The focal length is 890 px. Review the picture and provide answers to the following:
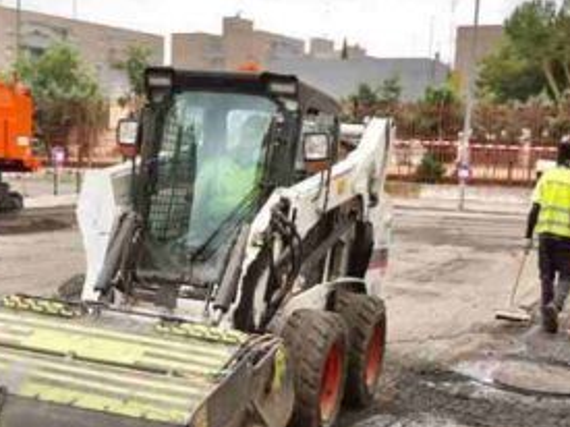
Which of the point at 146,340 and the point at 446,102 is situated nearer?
the point at 146,340

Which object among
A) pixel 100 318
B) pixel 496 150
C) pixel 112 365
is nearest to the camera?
pixel 112 365

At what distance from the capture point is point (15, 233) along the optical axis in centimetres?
1515

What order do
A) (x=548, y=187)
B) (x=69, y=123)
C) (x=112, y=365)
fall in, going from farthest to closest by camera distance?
(x=69, y=123)
(x=548, y=187)
(x=112, y=365)

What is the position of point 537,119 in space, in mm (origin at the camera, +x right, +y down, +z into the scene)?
(7605, -2855, 28069)

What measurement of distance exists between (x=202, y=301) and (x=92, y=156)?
30650mm

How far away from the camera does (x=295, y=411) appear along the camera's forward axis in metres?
4.75

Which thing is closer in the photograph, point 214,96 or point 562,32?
point 214,96

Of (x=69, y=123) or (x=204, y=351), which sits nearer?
(x=204, y=351)

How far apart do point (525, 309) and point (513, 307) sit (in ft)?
0.66

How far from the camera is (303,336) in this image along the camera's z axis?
4.84m

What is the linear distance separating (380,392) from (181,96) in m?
2.51

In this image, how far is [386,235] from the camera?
7.71 metres

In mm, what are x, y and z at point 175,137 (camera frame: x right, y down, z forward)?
(-686, -469, 5503)

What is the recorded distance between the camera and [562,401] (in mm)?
6418

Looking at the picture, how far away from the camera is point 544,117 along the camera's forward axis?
2807cm

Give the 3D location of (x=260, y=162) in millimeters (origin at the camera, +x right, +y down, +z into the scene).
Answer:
(-155, -303, 5354)

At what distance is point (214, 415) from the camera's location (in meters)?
3.52

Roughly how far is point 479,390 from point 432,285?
16.4 ft

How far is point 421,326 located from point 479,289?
8.84 ft

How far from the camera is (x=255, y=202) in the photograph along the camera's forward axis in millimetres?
5281

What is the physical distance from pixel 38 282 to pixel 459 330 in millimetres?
4717

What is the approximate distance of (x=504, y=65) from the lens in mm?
61641
